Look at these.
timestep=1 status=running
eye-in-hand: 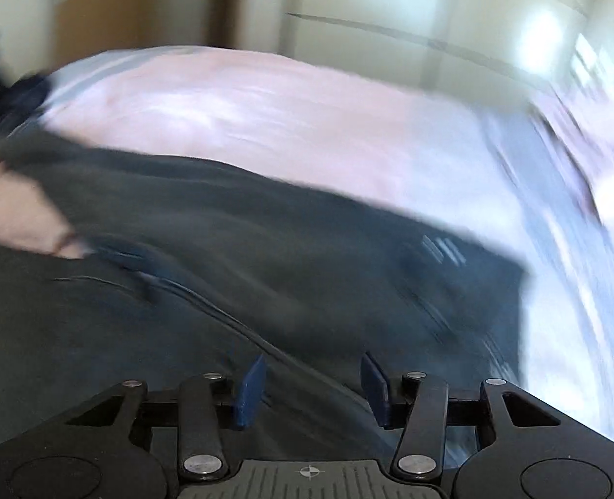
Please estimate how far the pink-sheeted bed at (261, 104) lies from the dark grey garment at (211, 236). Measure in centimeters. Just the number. 52.4
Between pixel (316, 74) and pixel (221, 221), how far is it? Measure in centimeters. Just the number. 86.0
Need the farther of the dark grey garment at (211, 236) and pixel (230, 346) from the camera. dark grey garment at (211, 236)
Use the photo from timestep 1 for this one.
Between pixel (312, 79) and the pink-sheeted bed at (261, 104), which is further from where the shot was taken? pixel (312, 79)
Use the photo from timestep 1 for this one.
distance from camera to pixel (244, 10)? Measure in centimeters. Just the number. 175.1
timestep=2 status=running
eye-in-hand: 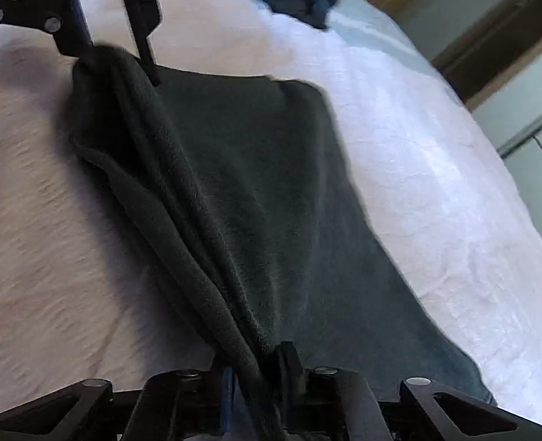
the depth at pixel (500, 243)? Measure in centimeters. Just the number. 69.6
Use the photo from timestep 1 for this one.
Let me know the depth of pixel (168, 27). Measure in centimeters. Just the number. 251.3
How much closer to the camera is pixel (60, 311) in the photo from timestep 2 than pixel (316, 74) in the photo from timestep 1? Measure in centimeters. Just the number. 85.8
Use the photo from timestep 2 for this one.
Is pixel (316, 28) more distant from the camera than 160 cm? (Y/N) N
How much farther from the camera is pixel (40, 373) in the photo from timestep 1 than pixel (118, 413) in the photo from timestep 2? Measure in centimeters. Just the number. 8.1
